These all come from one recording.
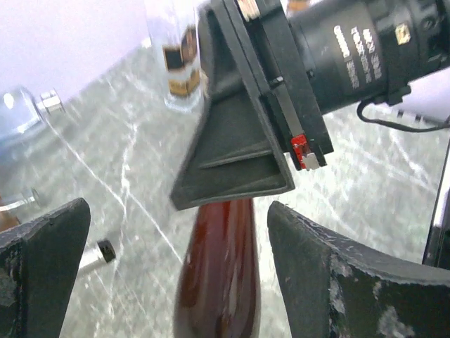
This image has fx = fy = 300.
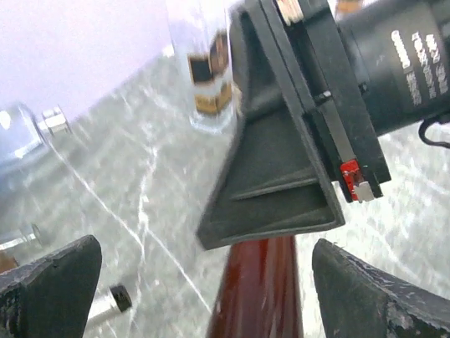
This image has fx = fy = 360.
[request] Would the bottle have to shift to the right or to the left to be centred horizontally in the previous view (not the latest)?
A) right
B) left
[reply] A) right
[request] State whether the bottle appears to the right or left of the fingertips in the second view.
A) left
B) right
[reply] A) left
